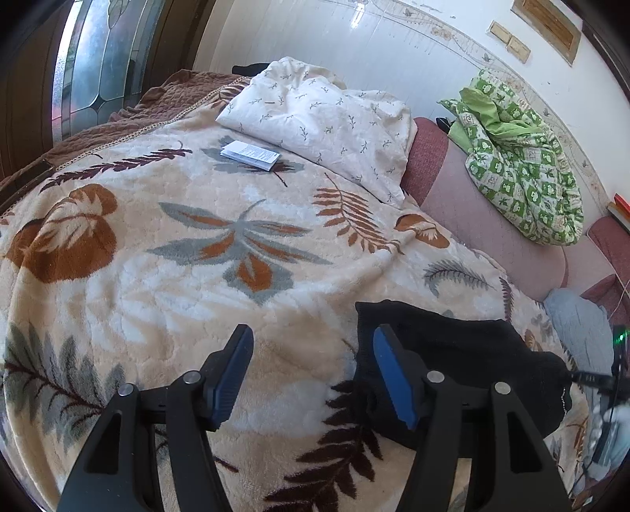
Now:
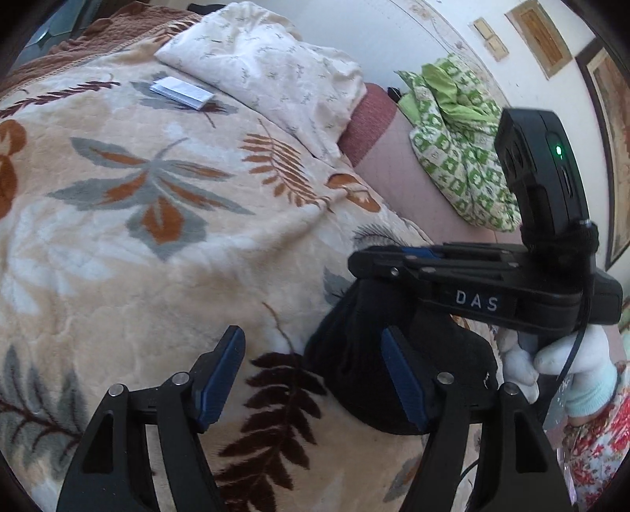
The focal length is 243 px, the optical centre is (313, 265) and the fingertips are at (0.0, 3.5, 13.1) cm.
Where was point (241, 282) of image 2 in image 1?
[325, 321]
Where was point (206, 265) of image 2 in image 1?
[295, 308]
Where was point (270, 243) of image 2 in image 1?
[348, 287]
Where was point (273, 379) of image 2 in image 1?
[349, 402]
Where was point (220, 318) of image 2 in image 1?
[308, 352]
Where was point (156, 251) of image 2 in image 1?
[252, 297]
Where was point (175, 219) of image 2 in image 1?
[265, 272]
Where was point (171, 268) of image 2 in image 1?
[267, 311]
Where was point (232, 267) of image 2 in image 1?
[317, 308]
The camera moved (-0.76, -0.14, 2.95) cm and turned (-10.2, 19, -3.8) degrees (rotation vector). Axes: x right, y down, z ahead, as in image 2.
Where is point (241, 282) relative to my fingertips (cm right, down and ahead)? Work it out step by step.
In image 1: (325, 321)
Lens distortion: small
With the camera's turn undone = (325, 321) rotated by (10.2, -19, 3.8) degrees = (241, 276)
Shift in y = 276 - 282 = -6 px, too small to triangulate
Estimated depth ≈ 15.6 cm
Right of the camera ≈ -4.8 cm
Down from the camera ≈ 1.1 cm
From the fingertips = (right, down, depth) - fingertips = (-4.8, 1.1, 15.6) - (0.0, 3.5, 13.1) = (-4.8, -2.4, 2.5) cm
If I closed now, would that point be between the fingertips? no
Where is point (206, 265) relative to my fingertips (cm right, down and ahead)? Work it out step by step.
In image 1: (295, 308)
Lens distortion: small
With the camera's turn undone = (295, 308) rotated by (10.2, -19, 3.8) degrees = (208, 262)
Shift in y = 262 - 265 = -3 px, too small to triangulate
Estimated depth ≈ 13.1 cm
Right of the camera ≈ -6.2 cm
Down from the camera ≈ 0.0 cm
From the fingertips = (right, down, depth) - fingertips = (-6.2, 0.0, 13.1) - (0.0, 3.5, 13.1) = (-6.2, -3.5, 0.0) cm
If I closed now, would that point be between the fingertips? no
